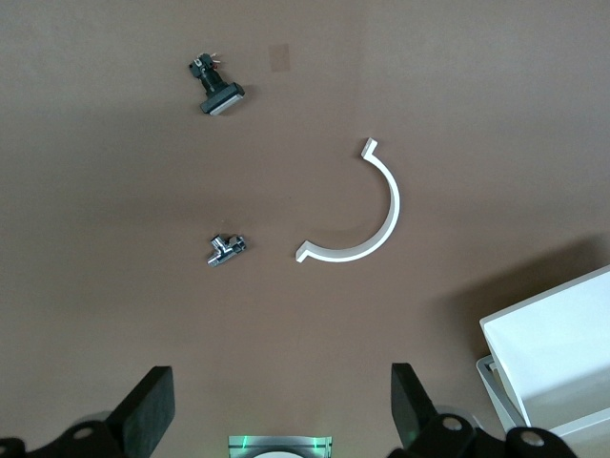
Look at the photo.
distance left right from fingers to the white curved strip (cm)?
3.7 cm to the right
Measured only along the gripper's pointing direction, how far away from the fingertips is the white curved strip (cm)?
Approximately 36.3 cm
